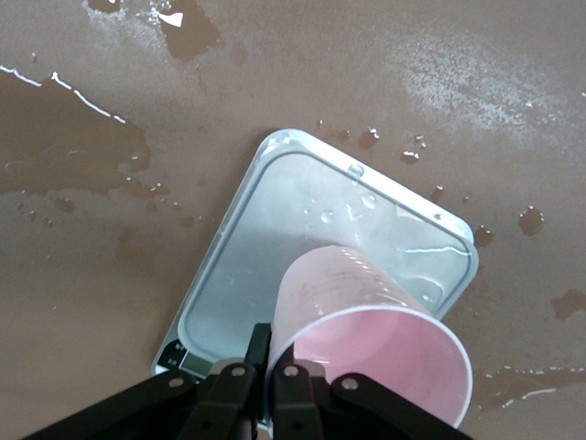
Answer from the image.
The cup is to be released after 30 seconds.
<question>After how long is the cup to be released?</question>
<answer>The cup is to be released after 30 seconds.</answer>
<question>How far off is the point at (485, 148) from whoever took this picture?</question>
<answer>0.223 m</answer>
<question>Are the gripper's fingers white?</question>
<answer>No, they are black.</answer>
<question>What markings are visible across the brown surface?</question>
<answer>Wet puddles and scattered droplets</answer>
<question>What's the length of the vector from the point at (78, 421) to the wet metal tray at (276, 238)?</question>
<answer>0.123 m</answer>
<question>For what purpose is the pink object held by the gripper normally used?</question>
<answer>It is normally used for holding drinks.</answer>
